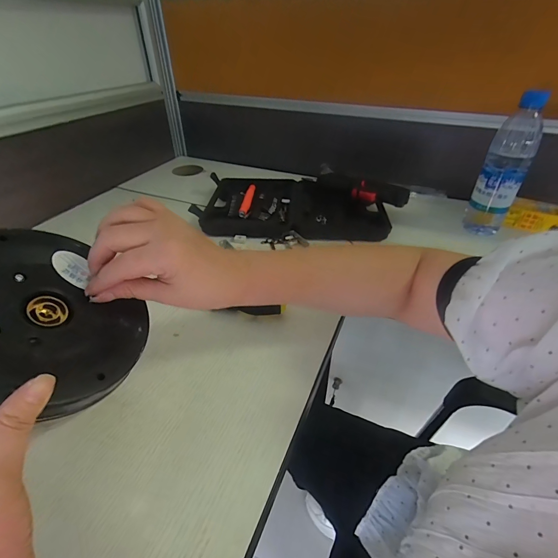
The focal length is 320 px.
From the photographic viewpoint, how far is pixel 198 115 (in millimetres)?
822

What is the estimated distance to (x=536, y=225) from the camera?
1.890ft

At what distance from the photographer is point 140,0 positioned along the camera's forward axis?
28.13 inches

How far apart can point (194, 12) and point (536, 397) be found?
3.038 feet

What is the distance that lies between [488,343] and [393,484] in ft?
0.964

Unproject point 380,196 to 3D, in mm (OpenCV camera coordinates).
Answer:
(182, -149, 576)

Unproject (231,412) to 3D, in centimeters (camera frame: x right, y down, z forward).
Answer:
(-4.7, 13.3, 32.0)

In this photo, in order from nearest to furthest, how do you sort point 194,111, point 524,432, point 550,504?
point 550,504 → point 524,432 → point 194,111

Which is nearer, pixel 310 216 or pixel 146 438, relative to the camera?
pixel 146 438

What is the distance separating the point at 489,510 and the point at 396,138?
0.644m

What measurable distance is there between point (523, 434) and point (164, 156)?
0.942m

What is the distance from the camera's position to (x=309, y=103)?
0.706 metres

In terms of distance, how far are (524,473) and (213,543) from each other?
219 mm

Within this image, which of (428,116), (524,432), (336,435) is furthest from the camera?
(428,116)

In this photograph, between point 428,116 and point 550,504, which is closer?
point 550,504

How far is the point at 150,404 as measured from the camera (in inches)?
12.78

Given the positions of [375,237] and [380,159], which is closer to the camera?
[375,237]

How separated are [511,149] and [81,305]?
2.089ft

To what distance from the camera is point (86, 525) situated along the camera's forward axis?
0.244m

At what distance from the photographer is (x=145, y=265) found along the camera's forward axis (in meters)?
0.229

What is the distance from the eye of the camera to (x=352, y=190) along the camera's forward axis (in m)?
0.607

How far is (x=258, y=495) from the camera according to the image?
0.263 m

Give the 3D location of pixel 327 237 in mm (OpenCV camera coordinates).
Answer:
(85, -73, 570)
